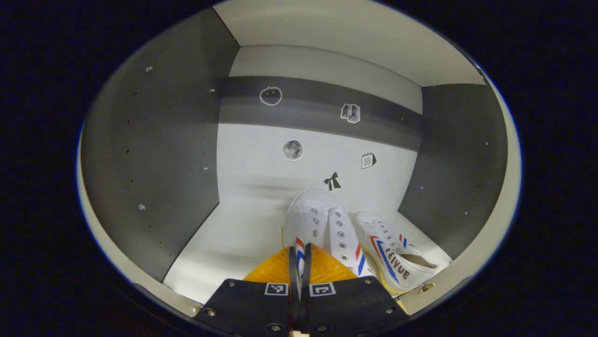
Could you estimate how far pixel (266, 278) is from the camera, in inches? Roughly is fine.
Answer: About 3 inches
